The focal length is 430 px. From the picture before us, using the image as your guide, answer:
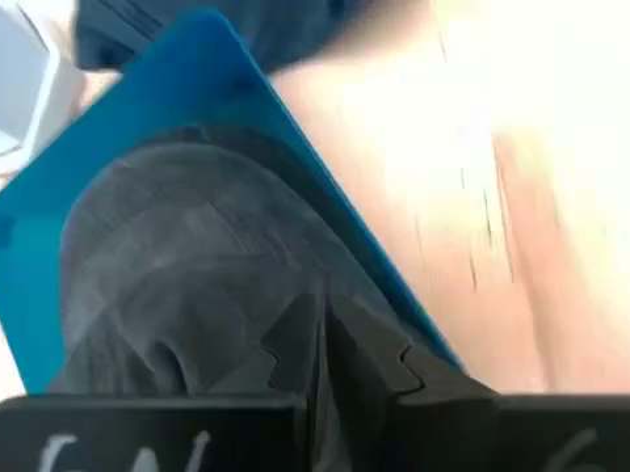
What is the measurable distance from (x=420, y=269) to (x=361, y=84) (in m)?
0.11

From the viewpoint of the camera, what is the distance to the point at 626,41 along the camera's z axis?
0.21 m

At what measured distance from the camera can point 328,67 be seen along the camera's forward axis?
0.25 meters

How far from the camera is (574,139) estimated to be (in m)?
0.21

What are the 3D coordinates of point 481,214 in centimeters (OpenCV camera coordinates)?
(8.2, -1.1, 21.8)

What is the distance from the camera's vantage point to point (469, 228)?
219 millimetres

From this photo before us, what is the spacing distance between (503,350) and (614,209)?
3.24 inches

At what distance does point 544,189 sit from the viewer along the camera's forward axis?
212mm

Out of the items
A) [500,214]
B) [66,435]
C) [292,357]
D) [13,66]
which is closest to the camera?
[66,435]

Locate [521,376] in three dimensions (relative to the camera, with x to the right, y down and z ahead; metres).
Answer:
(0.097, 0.067, 0.206)

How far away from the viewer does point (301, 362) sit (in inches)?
2.70

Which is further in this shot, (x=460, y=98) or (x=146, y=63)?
(x=460, y=98)

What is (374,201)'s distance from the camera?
0.23m

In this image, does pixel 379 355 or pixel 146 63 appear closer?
pixel 379 355

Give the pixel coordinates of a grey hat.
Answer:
(188, 262)

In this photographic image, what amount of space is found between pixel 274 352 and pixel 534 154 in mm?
192

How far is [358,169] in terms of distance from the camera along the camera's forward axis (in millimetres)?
238
